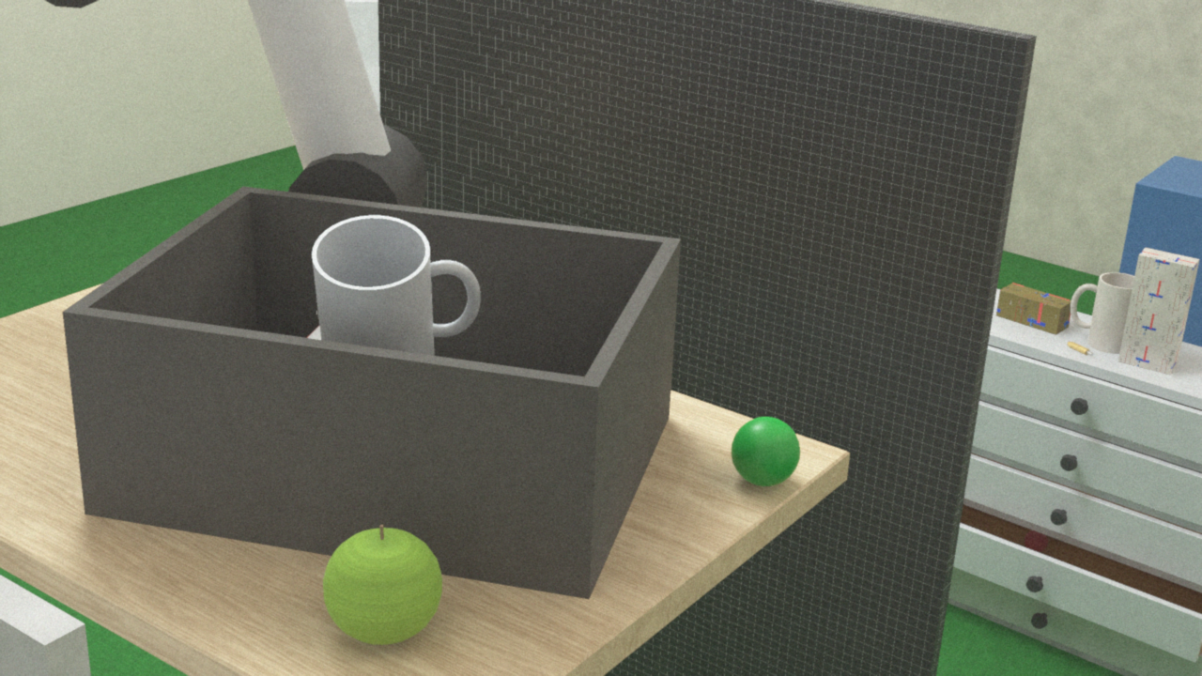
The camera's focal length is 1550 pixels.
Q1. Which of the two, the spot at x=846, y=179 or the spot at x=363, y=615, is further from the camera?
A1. The spot at x=846, y=179.

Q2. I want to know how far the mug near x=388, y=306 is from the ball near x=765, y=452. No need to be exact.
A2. 0.33 meters.

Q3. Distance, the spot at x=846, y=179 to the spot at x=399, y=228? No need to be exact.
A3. 0.55 meters.

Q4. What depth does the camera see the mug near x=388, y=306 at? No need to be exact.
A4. 1.12 meters.

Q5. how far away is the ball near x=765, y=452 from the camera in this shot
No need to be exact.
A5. 1.24 meters.

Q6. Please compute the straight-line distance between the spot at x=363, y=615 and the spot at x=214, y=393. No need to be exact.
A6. 0.21 meters.

